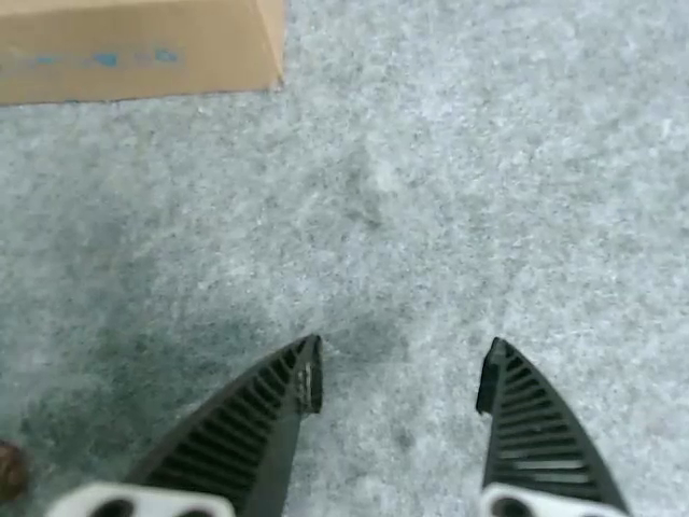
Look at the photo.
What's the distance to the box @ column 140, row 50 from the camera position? 7.1in
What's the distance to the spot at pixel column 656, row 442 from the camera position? 6.1in
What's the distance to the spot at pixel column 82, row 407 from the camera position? 6.8in
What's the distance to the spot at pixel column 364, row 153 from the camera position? 7.5in
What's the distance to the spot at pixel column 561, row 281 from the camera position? 6.8in
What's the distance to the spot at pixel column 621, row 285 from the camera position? 6.7in
